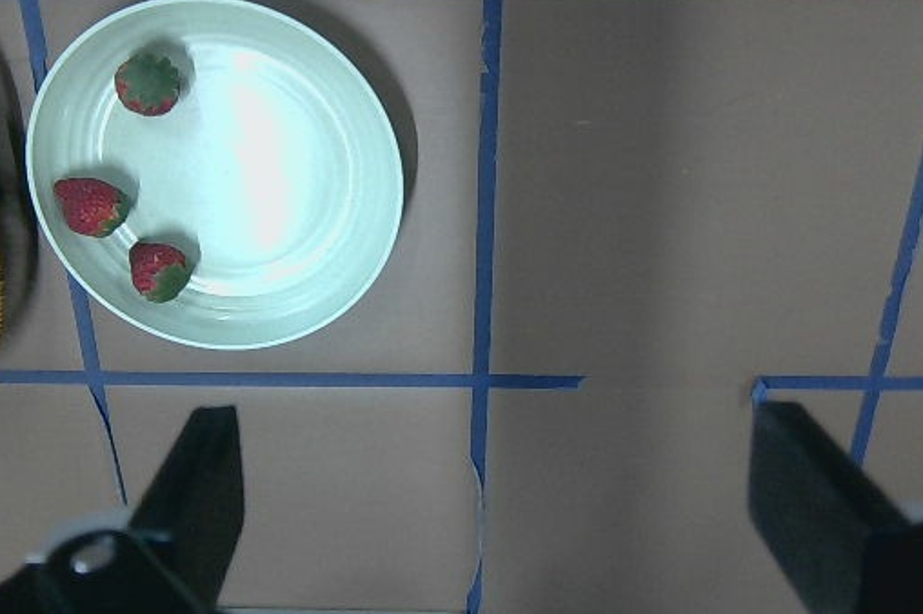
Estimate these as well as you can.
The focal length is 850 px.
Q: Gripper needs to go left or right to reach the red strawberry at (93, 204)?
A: left
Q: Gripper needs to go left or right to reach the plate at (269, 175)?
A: left
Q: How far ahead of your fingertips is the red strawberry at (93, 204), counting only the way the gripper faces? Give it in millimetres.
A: 286mm
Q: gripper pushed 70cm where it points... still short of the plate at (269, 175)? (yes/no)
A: no
